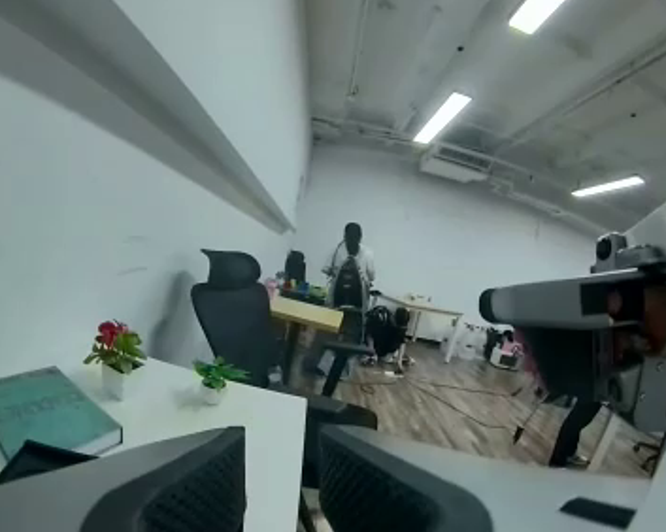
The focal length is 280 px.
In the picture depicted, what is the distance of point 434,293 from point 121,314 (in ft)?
16.80

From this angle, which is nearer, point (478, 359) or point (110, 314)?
point (110, 314)

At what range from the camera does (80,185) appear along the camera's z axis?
1.583 ft

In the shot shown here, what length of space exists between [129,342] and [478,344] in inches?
213.12

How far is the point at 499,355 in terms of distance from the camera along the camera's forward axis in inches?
176.45

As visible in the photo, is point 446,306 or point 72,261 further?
point 446,306

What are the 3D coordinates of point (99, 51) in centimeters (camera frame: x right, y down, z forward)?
(-48.1, -49.0, 41.6)

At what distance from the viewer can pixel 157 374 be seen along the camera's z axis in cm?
56.0

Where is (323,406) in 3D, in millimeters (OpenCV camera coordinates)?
(-17, 374, 706)

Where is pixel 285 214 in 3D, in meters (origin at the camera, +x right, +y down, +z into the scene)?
(-0.521, -0.591, 3.156)

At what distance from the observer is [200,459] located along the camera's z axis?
7.1 centimetres

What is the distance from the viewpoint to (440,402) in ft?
8.59

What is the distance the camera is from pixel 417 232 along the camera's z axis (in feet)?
17.16

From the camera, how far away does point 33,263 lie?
378 millimetres

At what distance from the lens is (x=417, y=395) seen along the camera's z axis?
8.954 ft

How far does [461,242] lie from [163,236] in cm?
531.1

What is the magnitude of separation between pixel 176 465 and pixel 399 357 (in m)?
3.77

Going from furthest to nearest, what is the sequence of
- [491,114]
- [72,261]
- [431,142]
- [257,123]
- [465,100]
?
[431,142]
[491,114]
[465,100]
[257,123]
[72,261]

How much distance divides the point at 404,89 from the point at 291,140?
1.90m

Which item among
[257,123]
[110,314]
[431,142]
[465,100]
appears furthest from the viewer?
[431,142]

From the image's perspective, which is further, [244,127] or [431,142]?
[431,142]

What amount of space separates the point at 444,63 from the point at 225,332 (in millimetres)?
3514

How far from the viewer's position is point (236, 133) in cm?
107.3
